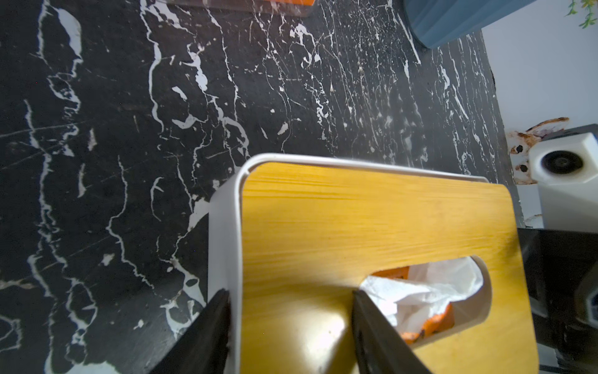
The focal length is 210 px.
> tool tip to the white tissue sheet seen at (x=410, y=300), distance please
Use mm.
62 mm away.
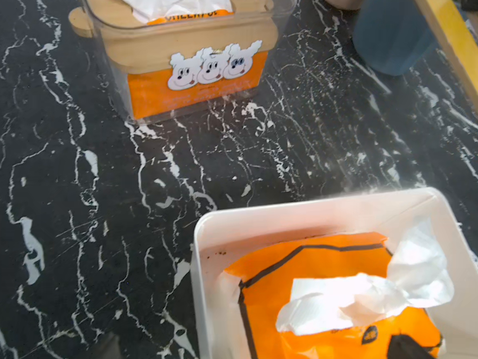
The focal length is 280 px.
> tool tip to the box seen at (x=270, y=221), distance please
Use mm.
111 mm away.
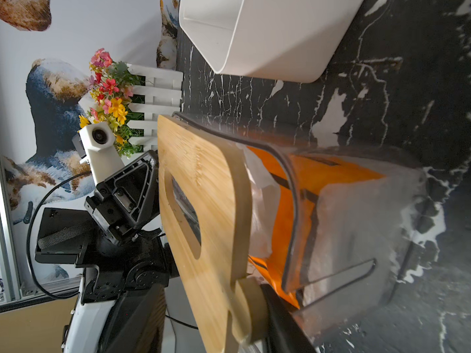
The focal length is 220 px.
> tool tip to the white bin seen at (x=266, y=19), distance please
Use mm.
148 mm away.
